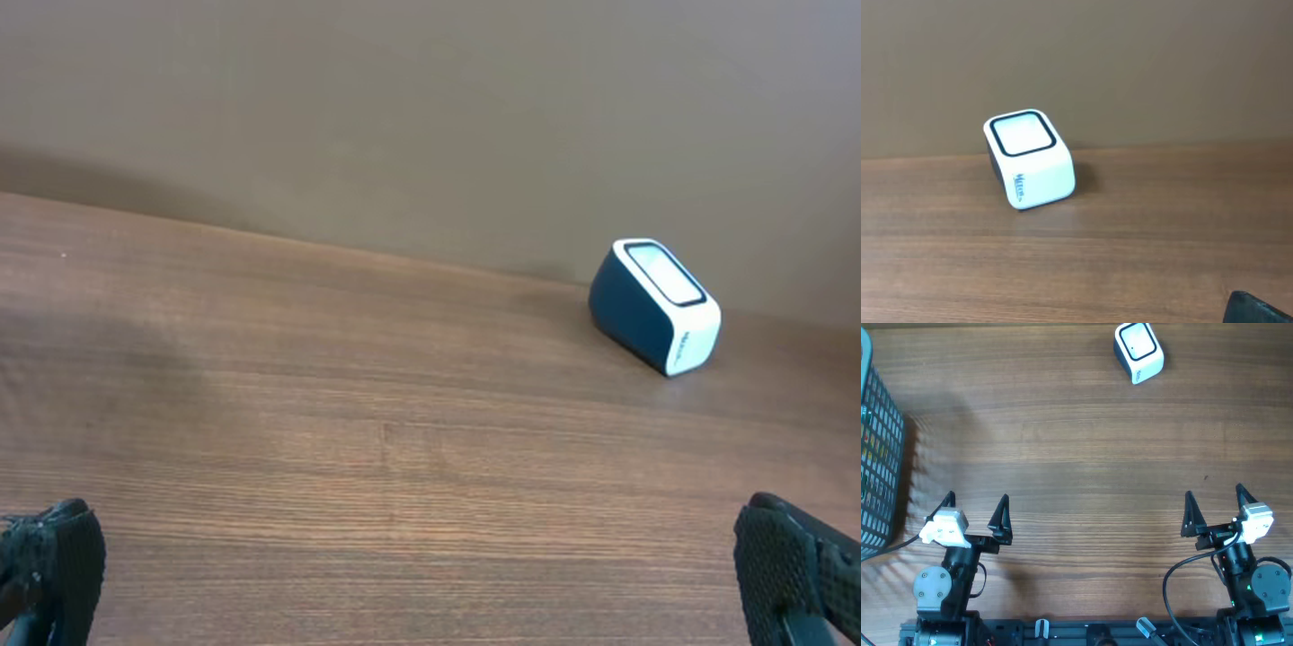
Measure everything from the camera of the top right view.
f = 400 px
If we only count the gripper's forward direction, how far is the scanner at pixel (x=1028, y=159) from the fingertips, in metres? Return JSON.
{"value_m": 0.372}
